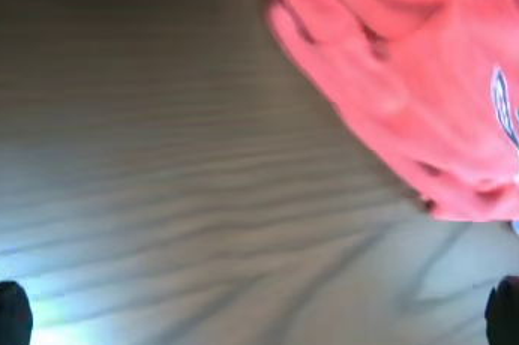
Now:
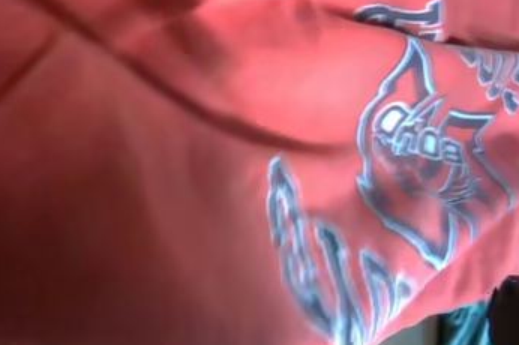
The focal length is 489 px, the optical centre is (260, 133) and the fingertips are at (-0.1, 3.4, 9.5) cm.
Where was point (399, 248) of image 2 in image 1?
out of view
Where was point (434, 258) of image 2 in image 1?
out of view
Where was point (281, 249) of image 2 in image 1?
[497, 107]
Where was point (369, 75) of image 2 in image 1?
out of view
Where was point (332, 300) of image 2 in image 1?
out of view
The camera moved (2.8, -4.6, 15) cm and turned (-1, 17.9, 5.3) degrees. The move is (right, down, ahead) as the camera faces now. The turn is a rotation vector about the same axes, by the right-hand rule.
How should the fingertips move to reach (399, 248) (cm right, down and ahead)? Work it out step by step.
In image 1: out of view, so can't triangulate
Estimated depth ~ 17.4 cm
Right of the camera = (x - centre x) * depth / focal length = (399 - 260) * 17.4 / 489 = 4.9 cm
Down from the camera = (y - centre y) * depth / focal length = (248 - 133) * 17.4 / 489 = 4.1 cm
From the fingertips = (right, down, depth) - fingertips = (4.9, 4.1, 17.4) - (-0.1, 3.4, 9.5) = (5.0, 0.7, 7.9) cm
Is that point where the fingertips would close? no
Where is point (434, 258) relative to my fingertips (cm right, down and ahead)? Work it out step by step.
In image 1: out of view, so can't triangulate
Estimated depth ~ 19.5 cm
Right of the camera = (x - centre x) * depth / focal length = (434 - 260) * 19.5 / 489 = 6.9 cm
Down from the camera = (y - centre y) * depth / focal length = (258 - 133) * 19.5 / 489 = 5.0 cm
From the fingertips = (right, down, depth) - fingertips = (6.9, 5.0, 19.5) - (-0.1, 3.4, 9.5) = (7.0, 1.6, 10.0) cm
Is that point where the fingertips would close? no
